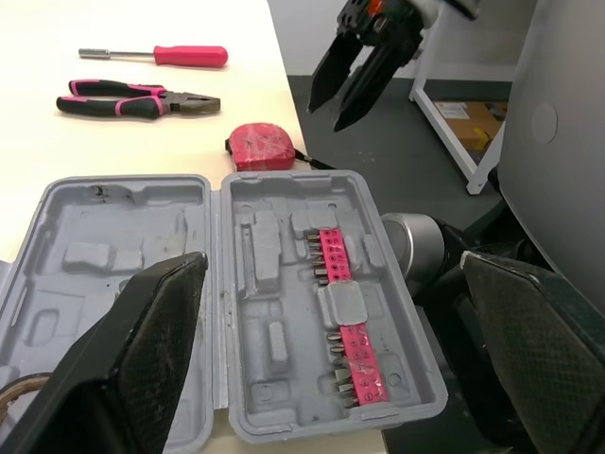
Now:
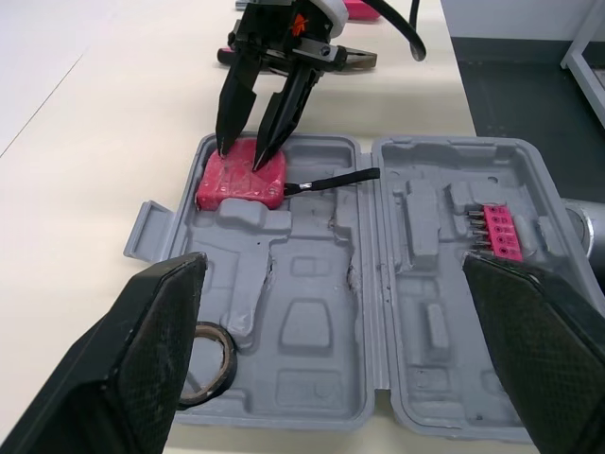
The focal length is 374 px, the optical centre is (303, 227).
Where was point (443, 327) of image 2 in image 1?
[283, 342]
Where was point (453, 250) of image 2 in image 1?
[296, 271]
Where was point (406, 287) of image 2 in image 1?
[253, 310]
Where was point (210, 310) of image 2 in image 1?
[48, 360]
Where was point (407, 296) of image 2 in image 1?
[253, 318]
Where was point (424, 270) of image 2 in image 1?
[269, 293]
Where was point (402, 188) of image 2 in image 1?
[250, 220]
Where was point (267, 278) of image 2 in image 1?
hidden
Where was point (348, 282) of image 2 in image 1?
hidden
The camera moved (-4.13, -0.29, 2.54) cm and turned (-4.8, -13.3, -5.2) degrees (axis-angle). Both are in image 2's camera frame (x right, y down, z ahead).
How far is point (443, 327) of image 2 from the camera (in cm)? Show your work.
Same point in image 1: (283, 342)
Lens distortion: small
Without the rotation = (283, 342) rotated by (4.8, 13.3, 5.2) degrees = (361, 311)
Parallax in x = 361 - 443 = -82 px
Pixels from centre = 361 - 303 = 58 px
Depth = (focal length * move right - pixels from centre * move ahead) / parallax = (374 * (-4.13) - 58 * 2.54) / (-82) = (-1544.62 - 147.32) / (-82) = -1691.94 / (-82) = 20.6 cm
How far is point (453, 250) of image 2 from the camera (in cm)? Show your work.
Same point in image 1: (296, 271)
Lens distortion: small
Without the rotation = (296, 271) rotated by (4.8, 13.3, 5.2) degrees = (381, 243)
Parallax in x = 381 - 453 = -72 px
Pixels from centre = 381 - 303 = 78 px
Depth = (focal length * move right - pixels from centre * move ahead) / parallax = (374 * (-4.13) - 78 * 2.54) / (-72) = (-1544.62 - 198.12) / (-72) = -1742.74 / (-72) = 24.2 cm
